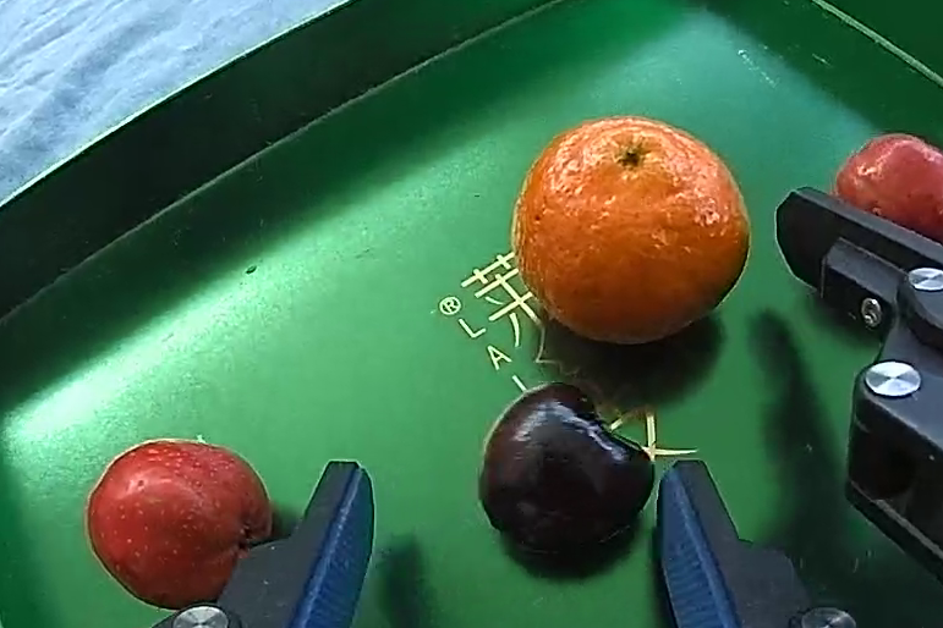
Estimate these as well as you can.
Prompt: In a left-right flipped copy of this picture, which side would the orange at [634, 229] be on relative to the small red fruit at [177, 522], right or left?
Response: left

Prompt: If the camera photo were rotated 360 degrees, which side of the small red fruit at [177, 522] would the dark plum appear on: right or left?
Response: right

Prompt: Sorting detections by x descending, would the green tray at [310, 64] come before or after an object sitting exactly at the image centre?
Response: after

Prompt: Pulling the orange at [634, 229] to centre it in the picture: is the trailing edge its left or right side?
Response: right

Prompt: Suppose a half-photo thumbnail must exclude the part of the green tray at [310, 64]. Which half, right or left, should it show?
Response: right

